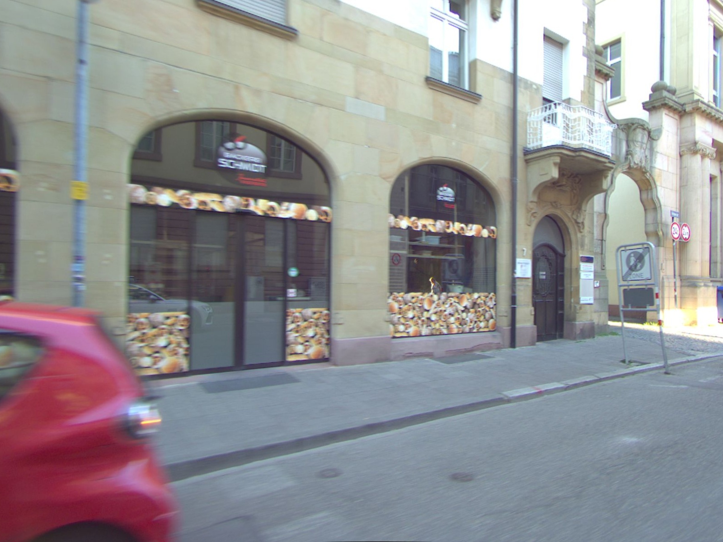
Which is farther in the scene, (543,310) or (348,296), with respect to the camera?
(543,310)

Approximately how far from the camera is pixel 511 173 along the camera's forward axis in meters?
9.61

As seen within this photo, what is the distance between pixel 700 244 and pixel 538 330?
28.8 ft

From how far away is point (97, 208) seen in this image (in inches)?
221

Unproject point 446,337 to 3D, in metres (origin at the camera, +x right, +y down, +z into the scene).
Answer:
(1.68, 1.27, 8.69)

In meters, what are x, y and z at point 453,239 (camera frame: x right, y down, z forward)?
(2.41, -0.79, 11.48)

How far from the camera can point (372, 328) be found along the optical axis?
25.3 ft

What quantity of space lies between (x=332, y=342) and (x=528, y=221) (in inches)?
217

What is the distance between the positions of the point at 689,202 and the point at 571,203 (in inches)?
275

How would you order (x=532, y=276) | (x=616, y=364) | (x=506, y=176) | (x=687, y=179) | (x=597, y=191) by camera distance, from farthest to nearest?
(x=687, y=179), (x=597, y=191), (x=532, y=276), (x=506, y=176), (x=616, y=364)

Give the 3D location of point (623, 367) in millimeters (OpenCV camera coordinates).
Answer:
(4663, 1657, 7686)

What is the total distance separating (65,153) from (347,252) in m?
3.96

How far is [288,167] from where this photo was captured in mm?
9892

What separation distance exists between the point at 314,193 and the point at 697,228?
1444cm

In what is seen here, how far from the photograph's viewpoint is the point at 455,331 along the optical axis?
8.95 meters

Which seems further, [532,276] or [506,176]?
[532,276]

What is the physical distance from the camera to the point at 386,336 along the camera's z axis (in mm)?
7828

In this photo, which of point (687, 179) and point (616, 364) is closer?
point (616, 364)

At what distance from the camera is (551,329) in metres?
11.0

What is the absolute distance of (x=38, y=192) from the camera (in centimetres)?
527

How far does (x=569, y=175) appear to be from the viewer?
1086 cm

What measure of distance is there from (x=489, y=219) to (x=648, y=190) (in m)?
7.84

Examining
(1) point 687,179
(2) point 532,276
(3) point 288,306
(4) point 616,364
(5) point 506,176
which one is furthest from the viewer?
(1) point 687,179
